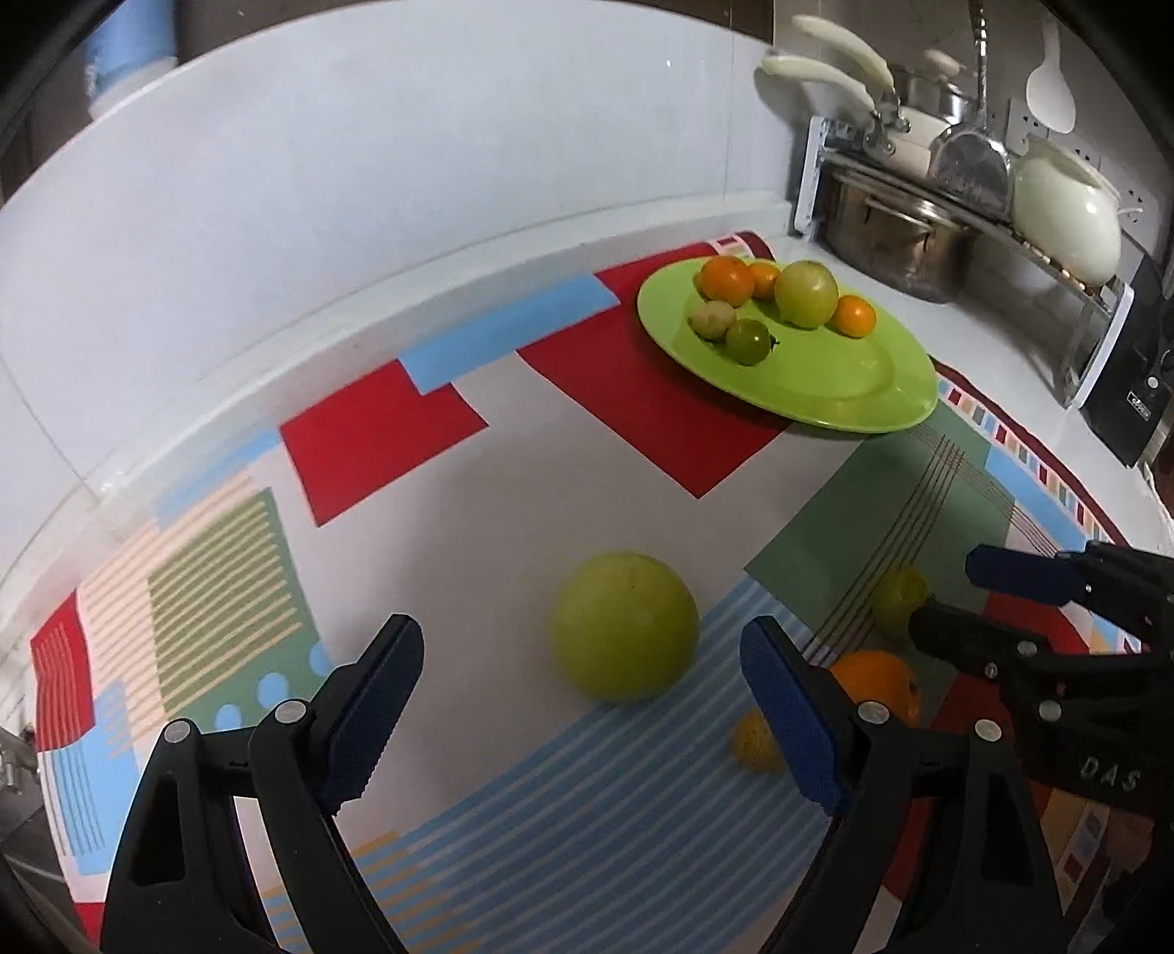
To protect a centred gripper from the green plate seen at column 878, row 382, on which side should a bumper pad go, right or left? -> Right.
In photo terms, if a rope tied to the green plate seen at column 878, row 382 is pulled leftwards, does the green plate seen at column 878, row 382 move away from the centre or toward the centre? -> Toward the centre.
